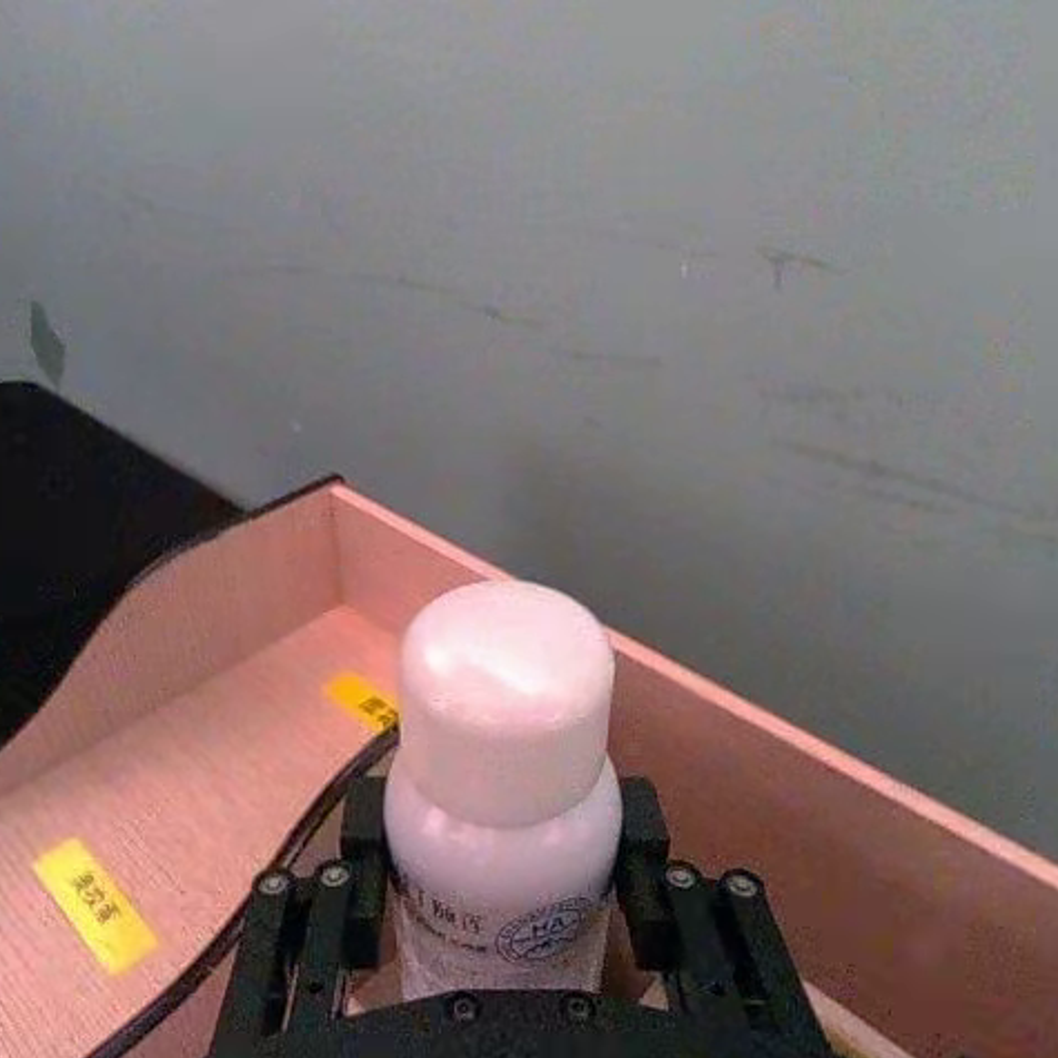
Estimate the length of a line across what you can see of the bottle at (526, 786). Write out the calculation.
Physical size ≈ 3.8 cm
Endpoints: (386, 793), (616, 782)
Apparent size = sqrt((616 - 386)^2 + (793 - 782)^2) = 230 px
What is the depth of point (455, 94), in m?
0.32
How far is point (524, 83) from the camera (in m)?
0.30
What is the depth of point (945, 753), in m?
0.30
